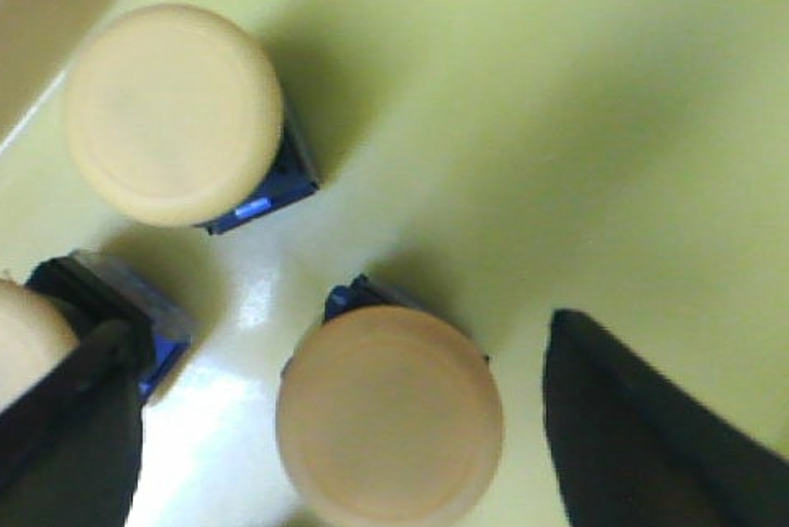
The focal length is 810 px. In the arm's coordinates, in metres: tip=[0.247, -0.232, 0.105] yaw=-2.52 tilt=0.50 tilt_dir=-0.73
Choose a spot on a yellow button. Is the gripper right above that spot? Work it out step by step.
Yellow button: at (173, 91)
Spot straight below the gripper: (372, 361)
Error right in the image ≈ -0.032 m
Error up in the image ≈ 0.046 m
Image right, in the arm's axes = (cos(yaw), sin(yaw)) = (cos(-2.52), sin(-2.52)) = (-0.813, -0.582)
Image up, in the arm's axes = (-sin(yaw), cos(yaw)) = (0.582, -0.813)
Move = error right × image right + error up × image up = -0.032 × (-0.813, -0.582) + 0.046 × (0.582, -0.813) = (0.053, -0.019) m
Target = tip + move = (0.247, -0.232) + (0.053, -0.019) = (0.300, -0.251) m
Distance to move = √(0.053² + (-0.019)²) = 0.056 m
Lined up (within 0.02 m)? 0.056 ≥ 0.02, so no
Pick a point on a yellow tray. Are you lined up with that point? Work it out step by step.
Yellow tray: at (560, 17)
Spot straight below the gripper: (372, 361)
Error right in the image ≈ 0.044 m
Error up in the image ≈ 0.078 m
Image right, in the arm's axes = (cos(yaw), sin(yaw)) = (cos(-2.52), sin(-2.52)) = (-0.813, -0.582)
Image up, in the arm's axes = (-sin(yaw), cos(yaw)) = (0.582, -0.813)
Move = error right × image right + error up × image up = 0.044 × (-0.813, -0.582) + 0.078 × (0.582, -0.813) = (0.010, -0.089) m
Target = tip + move = (0.247, -0.232) + (0.010, -0.089) = (0.257, -0.321) m
Distance to move = √(0.010² + (-0.089)²) = 0.090 m
Lined up (within 0.02 m)? 0.090 ≥ 0.02, so no
